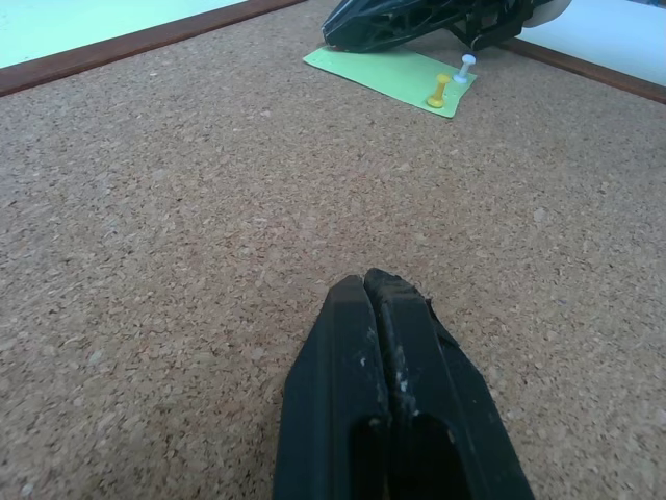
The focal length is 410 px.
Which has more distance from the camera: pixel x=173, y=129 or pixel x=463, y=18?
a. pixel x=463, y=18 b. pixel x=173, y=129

a

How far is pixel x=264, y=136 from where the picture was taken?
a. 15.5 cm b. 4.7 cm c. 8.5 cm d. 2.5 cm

a

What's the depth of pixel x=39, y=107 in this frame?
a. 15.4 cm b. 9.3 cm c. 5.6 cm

a

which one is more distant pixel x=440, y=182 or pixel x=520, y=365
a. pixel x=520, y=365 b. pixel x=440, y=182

b

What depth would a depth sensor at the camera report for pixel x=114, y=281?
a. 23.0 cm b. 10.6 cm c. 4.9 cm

b

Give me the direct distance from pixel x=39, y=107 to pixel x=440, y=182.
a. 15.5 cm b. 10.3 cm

a

